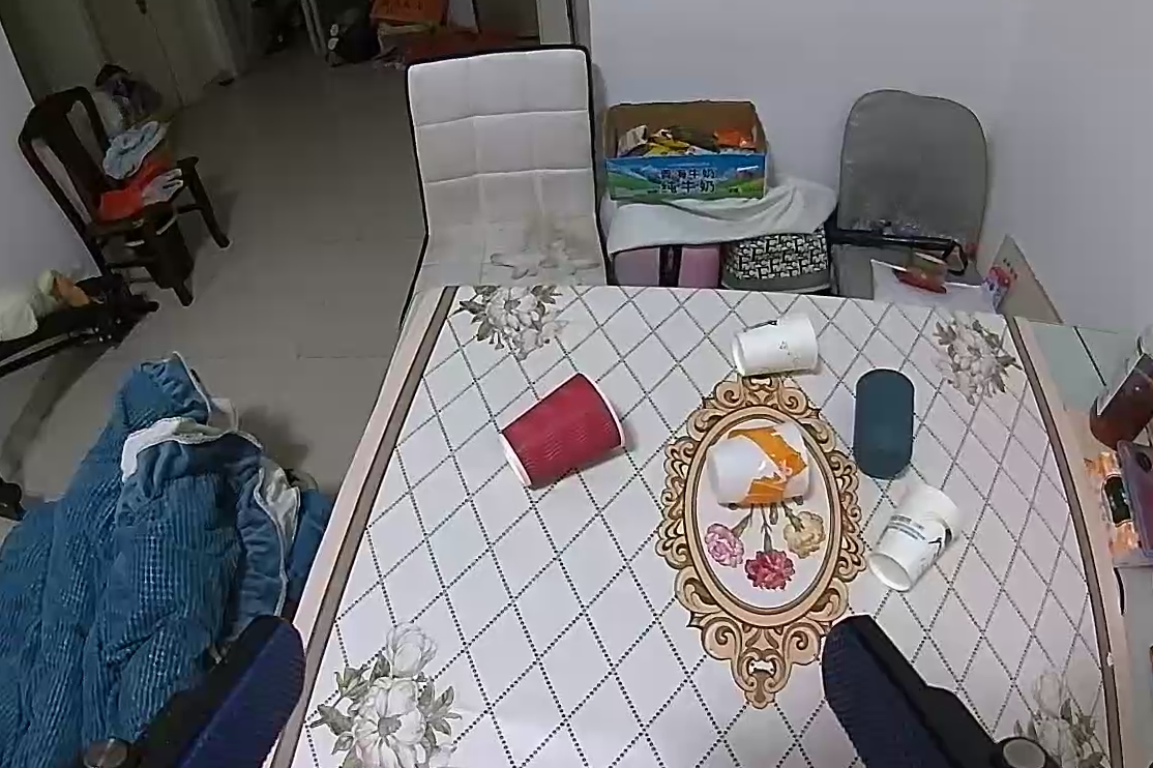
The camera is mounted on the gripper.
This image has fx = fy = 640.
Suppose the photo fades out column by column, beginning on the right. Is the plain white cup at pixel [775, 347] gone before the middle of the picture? yes
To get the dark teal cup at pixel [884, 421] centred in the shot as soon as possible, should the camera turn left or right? right
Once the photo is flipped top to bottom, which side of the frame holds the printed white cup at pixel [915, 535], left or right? right
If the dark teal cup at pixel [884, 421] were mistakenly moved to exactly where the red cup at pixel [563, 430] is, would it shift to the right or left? left
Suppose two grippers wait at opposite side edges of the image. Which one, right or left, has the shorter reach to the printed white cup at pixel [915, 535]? right
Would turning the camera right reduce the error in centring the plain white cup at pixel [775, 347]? yes
